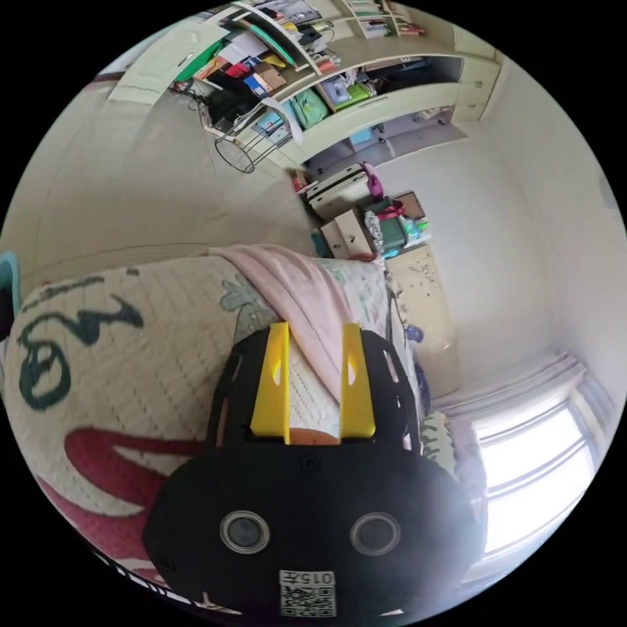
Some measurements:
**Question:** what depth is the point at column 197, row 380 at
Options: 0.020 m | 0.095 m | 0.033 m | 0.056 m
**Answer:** 0.095 m

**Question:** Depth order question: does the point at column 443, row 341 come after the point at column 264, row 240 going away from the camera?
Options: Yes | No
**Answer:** Yes

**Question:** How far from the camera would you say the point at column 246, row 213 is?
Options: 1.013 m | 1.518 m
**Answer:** 1.013 m

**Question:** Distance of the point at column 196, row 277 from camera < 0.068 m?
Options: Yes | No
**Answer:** No

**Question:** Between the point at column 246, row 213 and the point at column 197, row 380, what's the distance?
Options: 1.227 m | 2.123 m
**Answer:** 1.227 m

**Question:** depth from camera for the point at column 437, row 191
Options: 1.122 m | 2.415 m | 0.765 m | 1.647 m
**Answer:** 1.647 m

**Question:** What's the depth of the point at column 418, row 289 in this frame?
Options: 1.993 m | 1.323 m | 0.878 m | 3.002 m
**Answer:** 1.993 m

